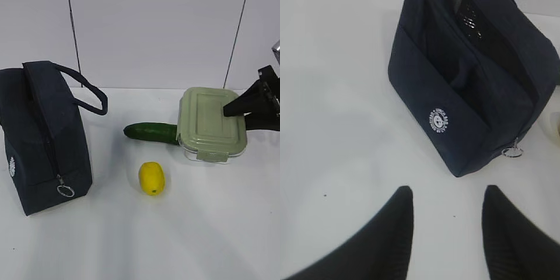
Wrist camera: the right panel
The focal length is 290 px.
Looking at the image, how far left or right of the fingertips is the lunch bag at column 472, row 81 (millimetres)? Right: 28 millimetres
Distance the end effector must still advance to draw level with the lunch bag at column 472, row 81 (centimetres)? 20.2 centimetres
